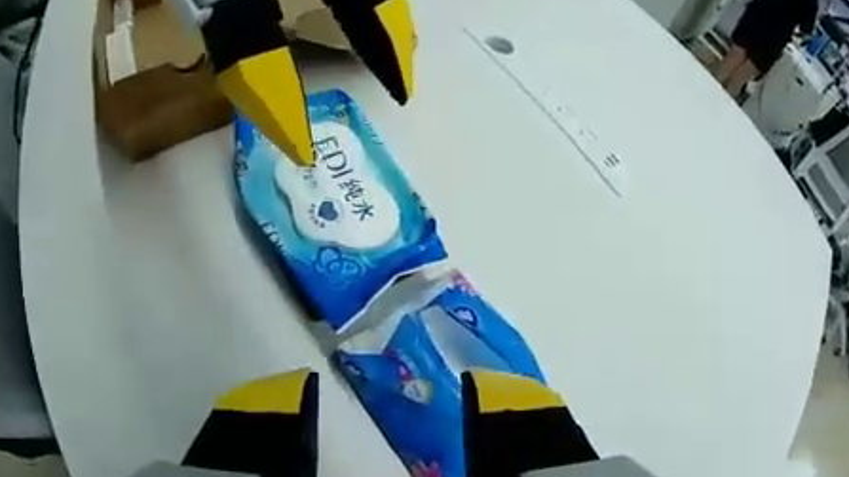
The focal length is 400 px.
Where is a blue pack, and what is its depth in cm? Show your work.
Position in the image: (346, 225)
Edges: (268, 238), (390, 157)
Size in the image = √((390 - 268)² + (238 - 157)²) = 146 px
Physical size ≈ 11.0 cm
Depth = focal length × physical size / size in the image = 400 × 11.0 / 146 = 30.1 cm
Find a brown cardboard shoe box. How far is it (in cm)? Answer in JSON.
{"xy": [162, 105], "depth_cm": 28.5}
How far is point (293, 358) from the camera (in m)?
0.25
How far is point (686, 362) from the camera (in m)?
0.29
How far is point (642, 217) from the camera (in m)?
0.38
